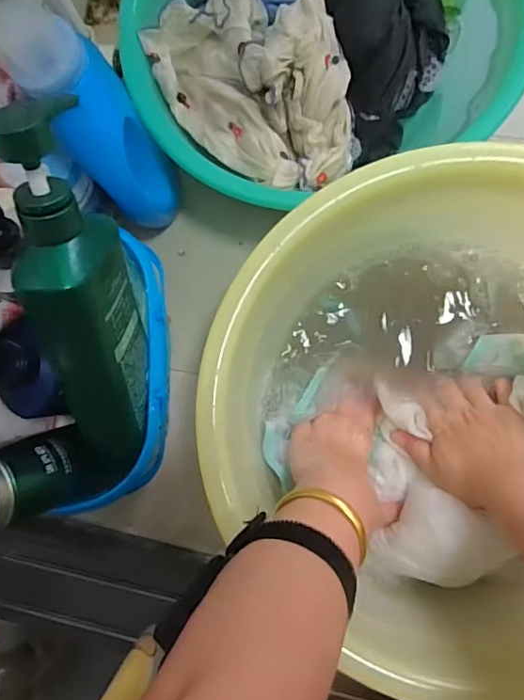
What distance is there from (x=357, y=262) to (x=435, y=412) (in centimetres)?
15.1

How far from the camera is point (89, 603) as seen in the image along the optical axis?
0.668 meters

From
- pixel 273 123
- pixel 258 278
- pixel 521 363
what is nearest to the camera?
pixel 258 278

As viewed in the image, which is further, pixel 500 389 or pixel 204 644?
pixel 500 389

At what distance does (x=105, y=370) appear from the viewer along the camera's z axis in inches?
14.67

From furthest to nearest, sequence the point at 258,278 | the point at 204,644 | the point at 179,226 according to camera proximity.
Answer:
the point at 179,226
the point at 258,278
the point at 204,644

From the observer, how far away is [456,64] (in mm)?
533

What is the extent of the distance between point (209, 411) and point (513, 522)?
8.76 inches

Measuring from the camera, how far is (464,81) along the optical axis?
1.739 ft

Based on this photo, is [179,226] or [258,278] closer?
[258,278]

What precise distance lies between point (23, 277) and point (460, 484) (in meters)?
0.354

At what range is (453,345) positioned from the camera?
487mm

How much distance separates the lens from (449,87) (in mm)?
536

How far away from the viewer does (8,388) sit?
39.7cm

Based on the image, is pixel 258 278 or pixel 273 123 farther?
pixel 273 123

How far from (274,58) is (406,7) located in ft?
0.411

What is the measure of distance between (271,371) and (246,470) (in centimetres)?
10.3

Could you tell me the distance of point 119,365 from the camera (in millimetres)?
369

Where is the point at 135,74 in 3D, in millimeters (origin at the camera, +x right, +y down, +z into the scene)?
(-118, -255, 499)

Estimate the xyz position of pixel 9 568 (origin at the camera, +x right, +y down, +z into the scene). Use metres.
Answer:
(-0.288, 0.250, 0.581)

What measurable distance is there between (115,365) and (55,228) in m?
0.104

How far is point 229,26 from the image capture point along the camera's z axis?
51.3 cm

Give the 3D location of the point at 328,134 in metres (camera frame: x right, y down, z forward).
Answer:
(0.060, -0.194, 0.489)
